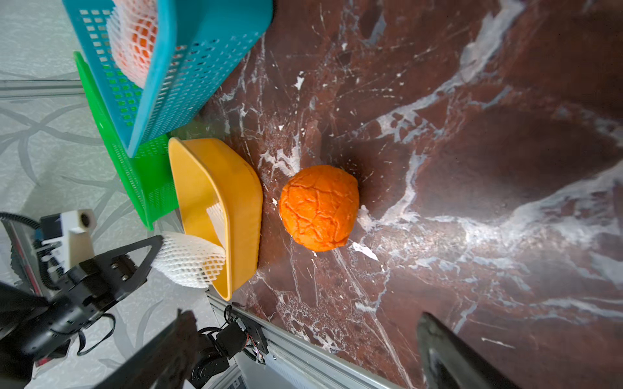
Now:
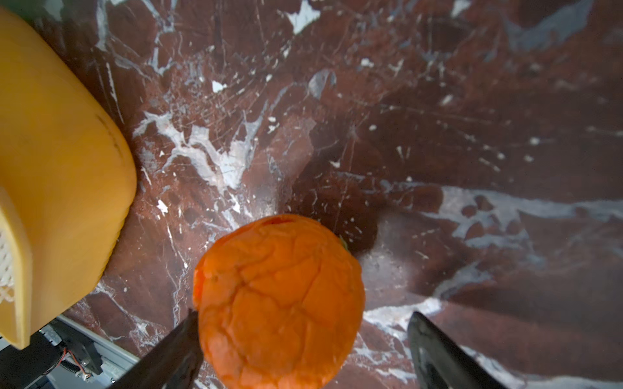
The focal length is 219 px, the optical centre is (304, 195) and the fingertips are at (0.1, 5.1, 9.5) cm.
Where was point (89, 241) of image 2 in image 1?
[247, 225]
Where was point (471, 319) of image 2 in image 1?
[435, 191]
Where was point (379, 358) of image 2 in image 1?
[405, 254]
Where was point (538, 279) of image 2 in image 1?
[449, 142]
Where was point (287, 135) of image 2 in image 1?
[309, 133]
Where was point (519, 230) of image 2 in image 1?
[422, 120]
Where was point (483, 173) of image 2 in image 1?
[389, 102]
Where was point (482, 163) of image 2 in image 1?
[385, 97]
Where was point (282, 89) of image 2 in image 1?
[301, 114]
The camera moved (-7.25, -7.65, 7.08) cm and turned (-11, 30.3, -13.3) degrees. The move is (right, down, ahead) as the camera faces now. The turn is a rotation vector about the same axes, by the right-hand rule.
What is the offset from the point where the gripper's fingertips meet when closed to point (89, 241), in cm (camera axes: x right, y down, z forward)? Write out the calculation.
Match in image 1: (247, 225)
Lens distortion: small
Without the rotation = (247, 225) rotated by (11, -30.3, 13.3) degrees = (84, 149)
Disparity in y = 149 - 241 = -92 px
Pixels from centre = 149 - 195 = -46 px
Depth = (focal length · move down - pixels from centre · move ahead) / disparity = (219 · (-7.65) - (-46) · 7.08) / (-92) = (-1675.35 - (-325.68)) / (-92) = -1349.67 / (-92) = 14.7 cm
Right of the camera ≈ -14.4 cm
Down from the camera ≈ 2.9 cm
From the fingertips = (right, down, depth) - fingertips = (-14.4, 2.9, 14.7) - (0.1, 5.1, 9.5) = (-14.5, -2.2, 5.2) cm
Is that point where the fingertips would close? no
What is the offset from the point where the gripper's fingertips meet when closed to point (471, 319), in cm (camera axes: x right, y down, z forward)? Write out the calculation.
Match in image 1: (435, 191)
Lens distortion: small
Without the rotation = (435, 191) rotated by (11, -30.3, 13.3) degrees = (310, 165)
Disparity in x = 310 - 471 = -161 px
Pixels from centre = 310 - 304 = 6 px
Depth = (focal length · move right - pixels from centre · move ahead) / disparity = (219 · (-7.25) - 6 · 7.08) / (-161) = (-1587.75 - 42.48) / (-161) = -1630.23 / (-161) = 10.1 cm
Right of the camera ≈ 7.8 cm
Down from the camera ≈ 5.3 cm
From the fingertips = (right, down, depth) - fingertips = (7.8, 5.3, 10.1) - (0.1, 5.1, 9.5) = (7.7, 0.2, 0.6) cm
Is that point where the fingertips would close? no
